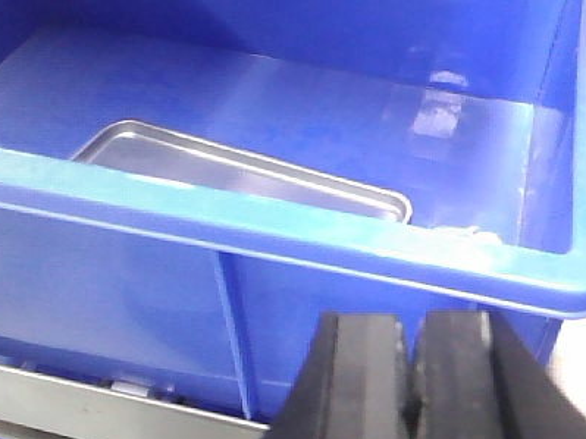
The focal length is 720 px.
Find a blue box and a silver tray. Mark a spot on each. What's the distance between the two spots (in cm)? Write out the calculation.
Blue box: at (407, 33), depth ~ 58.3 cm
Silver tray: at (129, 144), depth ~ 53.3 cm
Gap in the image plane ~ 22.3 cm
Depth gap = 58.3 - 53.3 = 5.0 cm
Distance = sqrt(gap in the image plane**2 + depth gap**2) = sqrt(22.3**2 + 5.0**2) = 22.9 cm
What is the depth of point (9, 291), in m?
0.34
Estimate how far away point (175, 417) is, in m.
0.37
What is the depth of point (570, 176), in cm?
29.8
